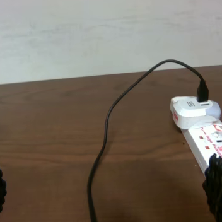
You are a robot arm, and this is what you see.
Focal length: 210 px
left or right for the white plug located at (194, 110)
right
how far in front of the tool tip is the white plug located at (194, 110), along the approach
8.6 in
